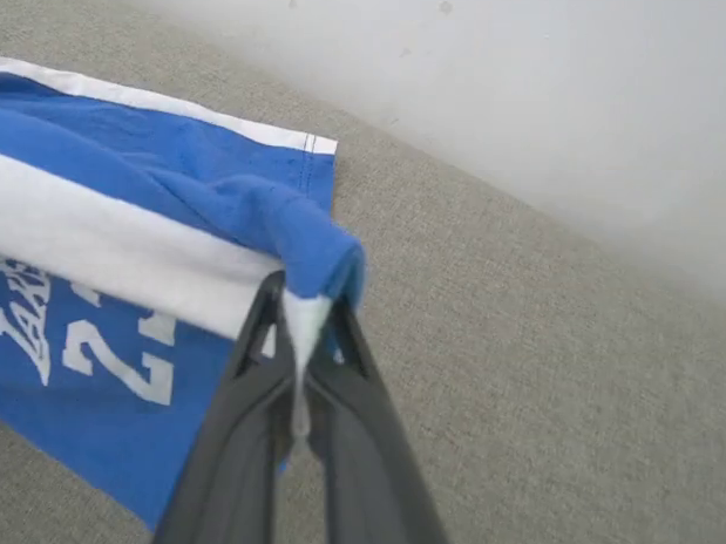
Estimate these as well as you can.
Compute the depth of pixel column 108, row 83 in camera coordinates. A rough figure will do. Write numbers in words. Thirty-two centimetres
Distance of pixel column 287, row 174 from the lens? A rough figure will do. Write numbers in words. Thirty-two centimetres
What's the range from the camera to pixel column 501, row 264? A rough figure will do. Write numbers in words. Thirty-three centimetres
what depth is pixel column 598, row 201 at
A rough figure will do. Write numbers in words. Forty-eight centimetres
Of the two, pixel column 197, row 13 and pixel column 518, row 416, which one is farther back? Pixel column 197, row 13
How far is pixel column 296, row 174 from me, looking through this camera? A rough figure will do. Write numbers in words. Thirty-two centimetres
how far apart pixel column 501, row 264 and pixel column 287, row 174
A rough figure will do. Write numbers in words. Thirteen centimetres
